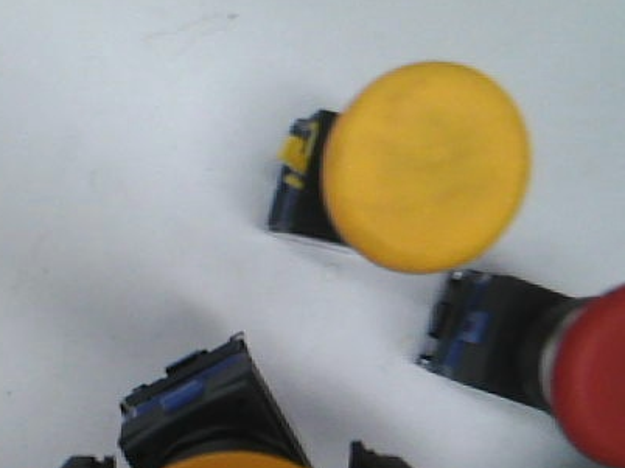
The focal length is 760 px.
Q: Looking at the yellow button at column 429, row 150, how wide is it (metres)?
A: Approximately 0.037 meters.
